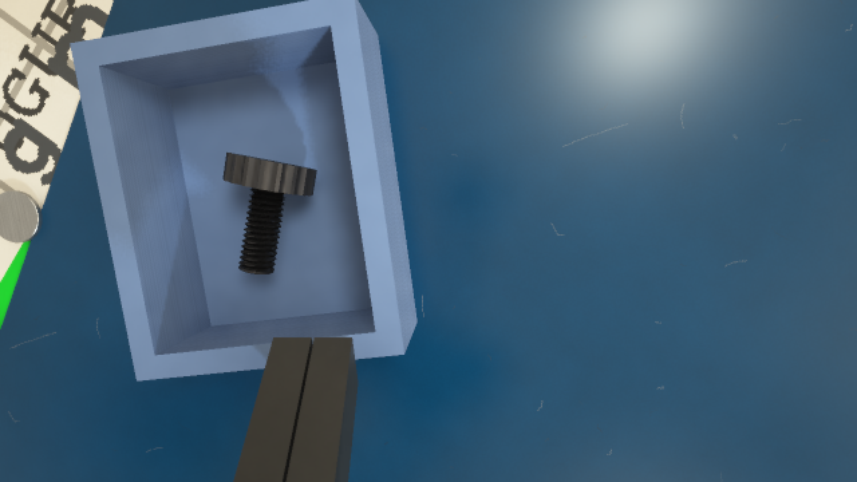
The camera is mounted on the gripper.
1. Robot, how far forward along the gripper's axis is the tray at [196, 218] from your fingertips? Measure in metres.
The tray at [196, 218]: 0.059 metres.
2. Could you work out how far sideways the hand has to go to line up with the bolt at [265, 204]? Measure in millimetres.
20 millimetres left to line up with the bolt at [265, 204].
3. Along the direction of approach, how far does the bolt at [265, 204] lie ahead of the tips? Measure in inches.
1.7 inches forward.
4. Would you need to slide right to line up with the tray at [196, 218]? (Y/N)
N
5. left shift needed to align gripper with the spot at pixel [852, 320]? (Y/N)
N
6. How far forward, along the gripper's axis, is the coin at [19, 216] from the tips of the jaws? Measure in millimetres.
Around 67 millimetres forward.
